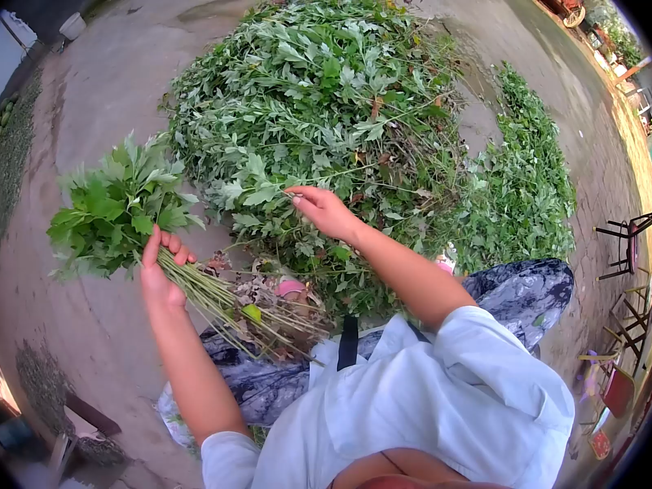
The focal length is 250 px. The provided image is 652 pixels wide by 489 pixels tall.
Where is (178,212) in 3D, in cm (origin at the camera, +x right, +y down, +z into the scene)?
(-20.4, -4.4, 30.1)

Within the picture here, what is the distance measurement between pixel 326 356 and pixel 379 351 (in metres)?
0.114

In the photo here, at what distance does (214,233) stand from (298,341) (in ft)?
1.596

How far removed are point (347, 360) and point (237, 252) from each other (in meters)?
0.527

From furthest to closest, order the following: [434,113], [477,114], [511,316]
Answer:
[477,114] → [434,113] → [511,316]

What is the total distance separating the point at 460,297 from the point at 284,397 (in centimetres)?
33.2

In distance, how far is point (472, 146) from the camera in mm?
791

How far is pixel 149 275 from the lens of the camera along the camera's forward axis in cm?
24.4

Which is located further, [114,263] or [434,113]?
[434,113]

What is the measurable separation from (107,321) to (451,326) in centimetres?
113.5

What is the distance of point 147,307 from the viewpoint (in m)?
0.247

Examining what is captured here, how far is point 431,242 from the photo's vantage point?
0.683 meters

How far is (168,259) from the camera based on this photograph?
273 millimetres

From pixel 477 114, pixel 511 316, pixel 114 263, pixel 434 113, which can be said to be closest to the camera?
pixel 114 263

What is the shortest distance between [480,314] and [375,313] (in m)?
0.504

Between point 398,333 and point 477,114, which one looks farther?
point 477,114

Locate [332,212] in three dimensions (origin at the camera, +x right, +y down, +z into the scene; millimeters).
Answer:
(11, -49, 377)

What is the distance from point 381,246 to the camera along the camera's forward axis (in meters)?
0.361

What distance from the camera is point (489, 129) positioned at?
811 millimetres

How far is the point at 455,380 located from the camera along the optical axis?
0.675ft

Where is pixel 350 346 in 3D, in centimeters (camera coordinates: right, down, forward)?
(4.4, 17.9, 41.3)

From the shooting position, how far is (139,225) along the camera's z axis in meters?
0.220
